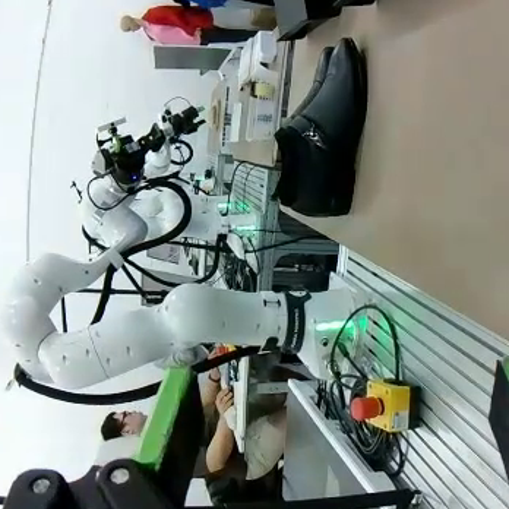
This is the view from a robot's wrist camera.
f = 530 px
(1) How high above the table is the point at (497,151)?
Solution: 0.000 m.
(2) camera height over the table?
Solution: 0.281 m.
